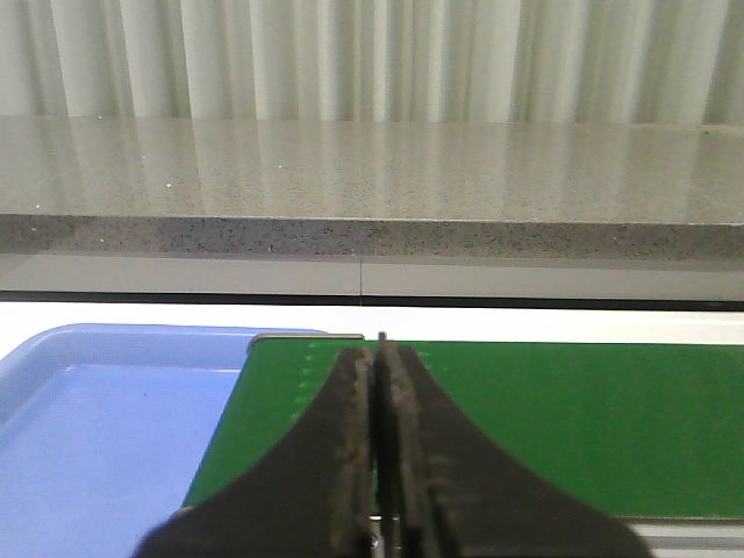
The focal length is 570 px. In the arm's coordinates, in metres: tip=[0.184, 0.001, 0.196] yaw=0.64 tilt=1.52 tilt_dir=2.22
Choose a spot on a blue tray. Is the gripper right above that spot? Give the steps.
Blue tray: at (105, 417)
Where the gripper would land: below the image
Offset right in the image ≈ -0.191 m
Offset up in the image ≈ 0.243 m
Image right, in the arm's axes = (cos(yaw), sin(yaw)) = (cos(0.64), sin(0.64)) = (0.802, 0.597)
Image up, in the arm's axes = (-sin(yaw), cos(yaw)) = (-0.597, 0.802)
Move = offset right * image right + offset up * image up = -0.191 * (0.802, 0.597) + 0.243 * (-0.597, 0.802) = (-0.298, 0.081) m
Goal = tip + move = (0.184, 0.001) + (-0.298, 0.081) = (-0.114, 0.082) m
Distance to move = sqrt((-0.298)^2 + 0.081^2) = 0.309 m
Lined up (within 0.02 m)? 0.309 >= 0.02, so no
